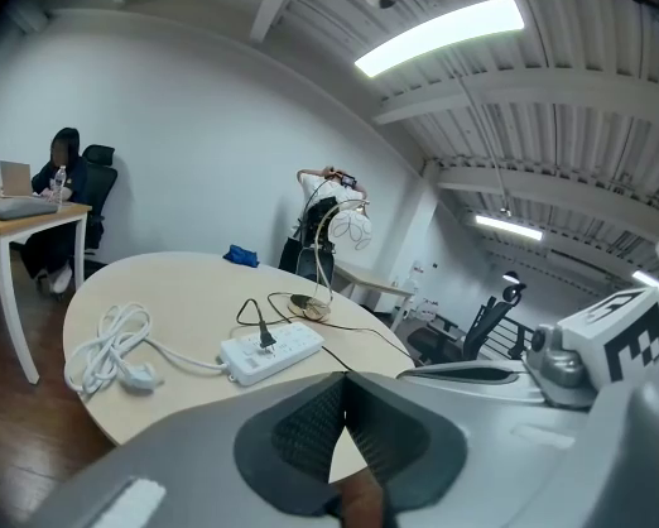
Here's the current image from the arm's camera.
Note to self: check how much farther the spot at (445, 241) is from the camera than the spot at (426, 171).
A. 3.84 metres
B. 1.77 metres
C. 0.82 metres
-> C
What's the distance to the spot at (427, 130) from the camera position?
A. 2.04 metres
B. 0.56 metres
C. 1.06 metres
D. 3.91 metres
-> A
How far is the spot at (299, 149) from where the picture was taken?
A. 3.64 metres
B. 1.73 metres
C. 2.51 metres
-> B
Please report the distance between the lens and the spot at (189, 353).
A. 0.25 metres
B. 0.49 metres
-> A
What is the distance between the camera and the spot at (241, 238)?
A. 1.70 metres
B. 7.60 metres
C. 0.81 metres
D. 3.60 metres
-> A
